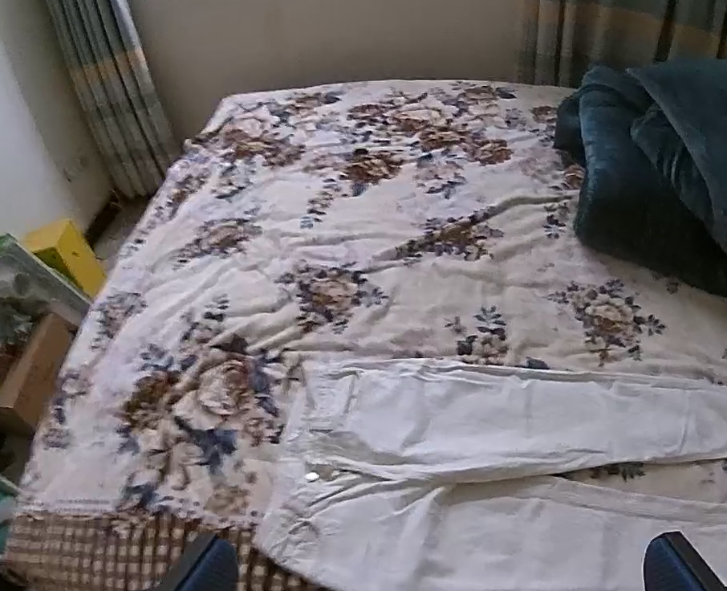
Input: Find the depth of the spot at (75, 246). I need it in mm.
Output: 1724 mm.
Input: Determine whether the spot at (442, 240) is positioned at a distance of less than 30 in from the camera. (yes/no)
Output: No.
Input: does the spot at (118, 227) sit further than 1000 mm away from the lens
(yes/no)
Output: Yes.
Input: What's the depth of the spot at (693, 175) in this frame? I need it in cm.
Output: 85.2 cm.
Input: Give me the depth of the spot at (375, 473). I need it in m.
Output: 0.721 m.
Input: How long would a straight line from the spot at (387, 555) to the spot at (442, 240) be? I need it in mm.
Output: 678 mm.
